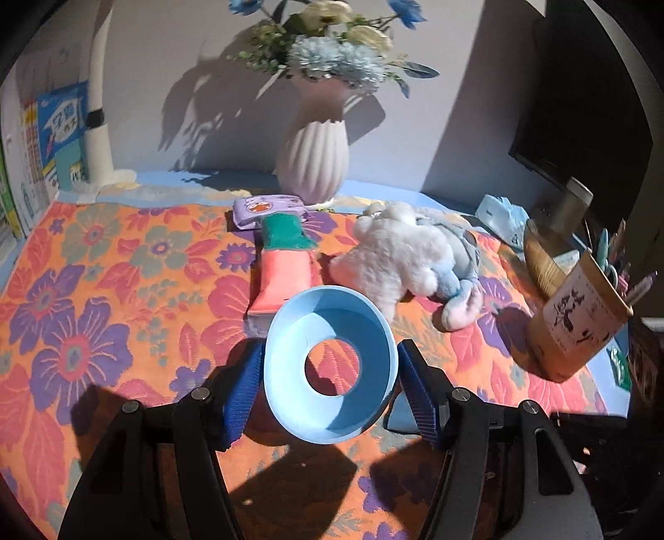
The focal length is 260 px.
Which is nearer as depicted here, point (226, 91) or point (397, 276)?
point (397, 276)

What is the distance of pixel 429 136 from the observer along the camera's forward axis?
39.5 centimetres

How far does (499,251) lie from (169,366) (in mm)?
443

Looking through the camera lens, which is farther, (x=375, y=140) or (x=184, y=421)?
(x=375, y=140)

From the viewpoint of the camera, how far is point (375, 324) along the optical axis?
11.8cm

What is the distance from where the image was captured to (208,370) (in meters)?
0.145

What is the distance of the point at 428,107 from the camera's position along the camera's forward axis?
355 mm

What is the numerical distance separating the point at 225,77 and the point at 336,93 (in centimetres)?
20.8

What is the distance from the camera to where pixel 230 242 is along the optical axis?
24.1 cm

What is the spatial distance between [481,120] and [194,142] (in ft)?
1.758

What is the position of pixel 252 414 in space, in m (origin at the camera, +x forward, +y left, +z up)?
(0.131, 0.046, -0.082)

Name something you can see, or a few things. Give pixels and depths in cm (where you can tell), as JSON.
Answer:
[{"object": "pink pack", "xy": [284, 276], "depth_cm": 18.8}, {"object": "green pack", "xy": [286, 232], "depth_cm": 22.5}, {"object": "floral cloth", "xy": [104, 290]}, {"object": "ribbed white vase", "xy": [313, 158], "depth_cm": 26.7}, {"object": "light blue ring-shaped cup", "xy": [328, 366]}, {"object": "purple wipes pack", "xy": [266, 207], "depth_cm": 25.8}]

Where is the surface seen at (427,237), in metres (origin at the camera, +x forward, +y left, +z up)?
(0.173, -0.071, 0.029)

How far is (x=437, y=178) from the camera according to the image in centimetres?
46.1

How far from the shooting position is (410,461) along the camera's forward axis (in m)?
0.123

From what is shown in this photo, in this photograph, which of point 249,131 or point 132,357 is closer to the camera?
point 132,357

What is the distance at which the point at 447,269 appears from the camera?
0.753ft

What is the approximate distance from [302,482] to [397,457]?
0.060m
